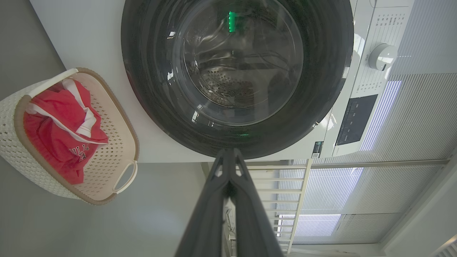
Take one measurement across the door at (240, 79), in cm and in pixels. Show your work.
Actual span ≈ 49.1 cm
Endpoints: (129, 79), (341, 79)
Span in the image = 341 − 129 = 212 px
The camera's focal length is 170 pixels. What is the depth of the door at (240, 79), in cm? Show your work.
Depth = focal length × actual span ÷ span in the image = 170 × 49.1 ÷ 212 = 39.4 cm
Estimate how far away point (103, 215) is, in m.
0.586
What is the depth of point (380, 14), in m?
0.356
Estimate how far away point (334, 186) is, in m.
1.927
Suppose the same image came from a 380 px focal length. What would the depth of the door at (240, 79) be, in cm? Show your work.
Depth = focal length × actual span ÷ span in the image = 380 × 49.1 ÷ 212 = 88.0 cm
